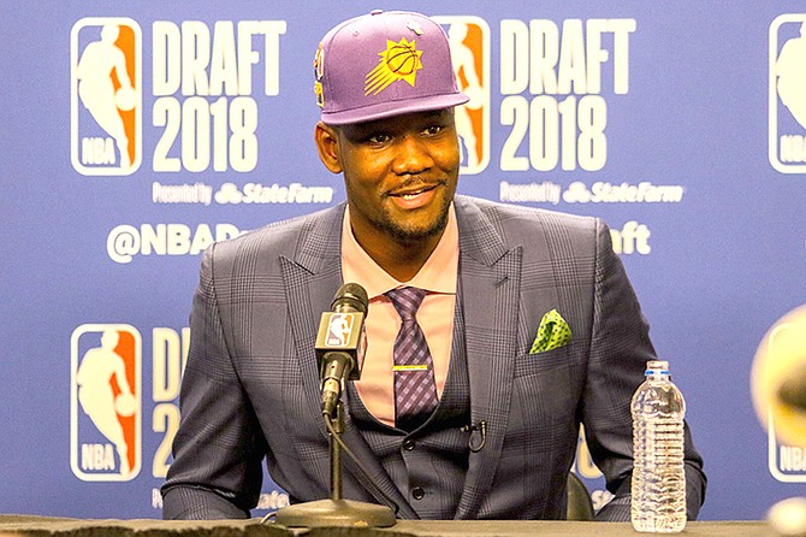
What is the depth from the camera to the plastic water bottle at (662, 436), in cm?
387.3
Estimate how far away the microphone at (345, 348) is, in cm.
369.9
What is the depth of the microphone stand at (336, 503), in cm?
370.5
